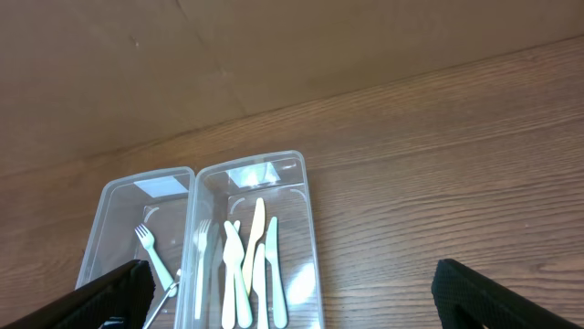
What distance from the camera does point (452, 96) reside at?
0.55 m

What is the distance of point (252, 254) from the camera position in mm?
498

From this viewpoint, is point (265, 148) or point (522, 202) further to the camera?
point (265, 148)

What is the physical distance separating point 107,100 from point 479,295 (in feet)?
2.20

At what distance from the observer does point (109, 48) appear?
483mm

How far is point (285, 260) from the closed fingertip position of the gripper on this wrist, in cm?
41.1

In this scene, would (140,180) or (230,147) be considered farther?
(230,147)

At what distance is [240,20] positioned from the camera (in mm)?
460

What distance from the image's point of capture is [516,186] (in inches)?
17.65

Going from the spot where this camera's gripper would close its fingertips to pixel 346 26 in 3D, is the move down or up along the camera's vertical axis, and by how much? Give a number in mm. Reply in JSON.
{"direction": "up", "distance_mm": 260}

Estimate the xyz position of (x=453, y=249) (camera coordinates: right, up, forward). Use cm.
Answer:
(24.1, -12.6, 43.2)

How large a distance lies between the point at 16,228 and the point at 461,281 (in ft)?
3.04

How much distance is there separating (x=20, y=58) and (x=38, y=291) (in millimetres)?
446

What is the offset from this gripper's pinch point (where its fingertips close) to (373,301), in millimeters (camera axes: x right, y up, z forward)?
(123, -165, 332)

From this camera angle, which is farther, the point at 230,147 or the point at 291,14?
the point at 230,147

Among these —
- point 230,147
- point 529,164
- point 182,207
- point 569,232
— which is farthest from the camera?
point 230,147

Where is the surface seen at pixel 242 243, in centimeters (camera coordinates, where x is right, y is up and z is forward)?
(-8.1, -13.9, 51.3)

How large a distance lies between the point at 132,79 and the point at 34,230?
1.457 feet

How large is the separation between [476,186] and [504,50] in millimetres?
292

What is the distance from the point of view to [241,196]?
1.850ft

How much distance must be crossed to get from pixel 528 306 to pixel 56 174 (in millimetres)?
937

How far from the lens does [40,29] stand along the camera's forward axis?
0.45 m

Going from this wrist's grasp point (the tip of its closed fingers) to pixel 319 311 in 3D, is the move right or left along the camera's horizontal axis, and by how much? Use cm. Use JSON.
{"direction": "right", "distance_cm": 4.1}

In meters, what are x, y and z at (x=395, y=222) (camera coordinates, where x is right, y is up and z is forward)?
(0.170, -0.094, 0.472)

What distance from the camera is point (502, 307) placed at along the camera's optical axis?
0.06 m

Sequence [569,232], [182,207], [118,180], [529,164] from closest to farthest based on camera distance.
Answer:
[569,232]
[529,164]
[118,180]
[182,207]

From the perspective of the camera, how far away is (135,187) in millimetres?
555
